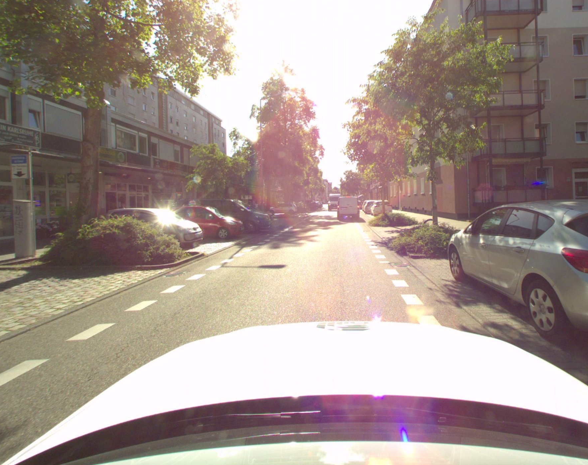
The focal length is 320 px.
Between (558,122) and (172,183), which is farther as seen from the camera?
(172,183)

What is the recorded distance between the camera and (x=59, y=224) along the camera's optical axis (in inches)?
681

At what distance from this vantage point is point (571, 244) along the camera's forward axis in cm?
290

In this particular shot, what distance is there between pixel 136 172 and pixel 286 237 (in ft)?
37.7

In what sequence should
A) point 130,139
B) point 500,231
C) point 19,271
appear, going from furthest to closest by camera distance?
1. point 130,139
2. point 19,271
3. point 500,231

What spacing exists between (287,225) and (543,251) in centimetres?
1974

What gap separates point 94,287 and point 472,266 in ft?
23.7

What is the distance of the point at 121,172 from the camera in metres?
20.5

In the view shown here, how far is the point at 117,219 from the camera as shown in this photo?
1087 centimetres

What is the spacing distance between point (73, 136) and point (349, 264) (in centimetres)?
1749

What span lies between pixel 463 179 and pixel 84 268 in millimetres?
19324

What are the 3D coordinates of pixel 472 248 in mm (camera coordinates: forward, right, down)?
(4980, 2945, 276)

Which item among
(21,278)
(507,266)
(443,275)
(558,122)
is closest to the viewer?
(507,266)

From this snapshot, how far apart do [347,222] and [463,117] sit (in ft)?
52.0

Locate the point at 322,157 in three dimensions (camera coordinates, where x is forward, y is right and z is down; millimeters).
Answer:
(70330, 6542, -16466)

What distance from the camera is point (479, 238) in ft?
15.4

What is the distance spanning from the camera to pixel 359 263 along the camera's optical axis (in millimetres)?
7919

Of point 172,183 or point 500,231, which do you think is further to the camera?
point 172,183

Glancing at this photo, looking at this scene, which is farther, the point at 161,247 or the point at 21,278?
the point at 161,247

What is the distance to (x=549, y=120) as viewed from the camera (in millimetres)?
17881

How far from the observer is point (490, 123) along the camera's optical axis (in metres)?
16.7

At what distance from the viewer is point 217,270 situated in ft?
27.0

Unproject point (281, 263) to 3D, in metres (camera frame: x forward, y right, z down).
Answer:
(8.36, -0.26, 0.74)
